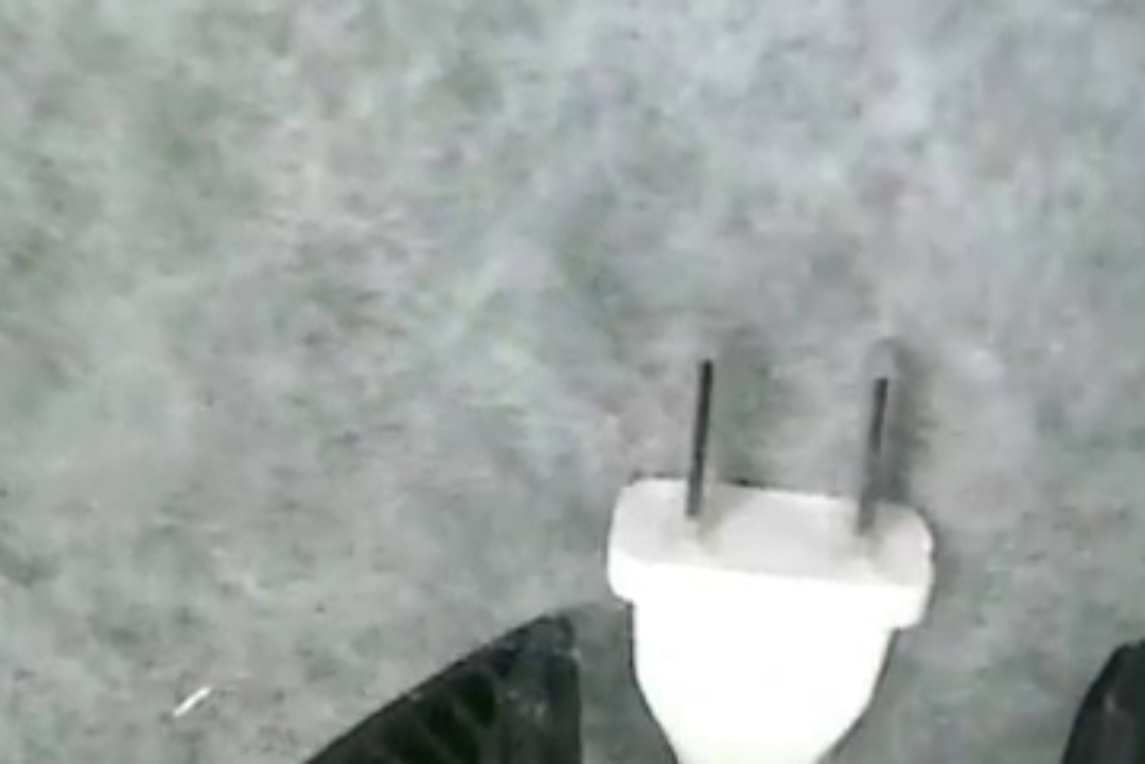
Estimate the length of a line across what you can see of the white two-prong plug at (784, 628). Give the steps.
True size: about 2.4 cm
Opposite edges: (634, 662), (926, 597)
Size in the image = sqrt((926 - 634)^2 + (662 - 597)^2) = 299 px
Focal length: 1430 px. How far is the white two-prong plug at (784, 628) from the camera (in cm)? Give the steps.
Distance from the camera = focal length * true size / size in the image = 1430 * 2.4 / 299 = 11.5 cm
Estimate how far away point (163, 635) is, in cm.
12.7
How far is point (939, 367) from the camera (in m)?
0.111
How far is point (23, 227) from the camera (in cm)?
11.0
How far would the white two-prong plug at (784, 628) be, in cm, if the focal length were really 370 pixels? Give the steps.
Distance from the camera = focal length * true size / size in the image = 370 * 2.4 / 299 = 3.0 cm
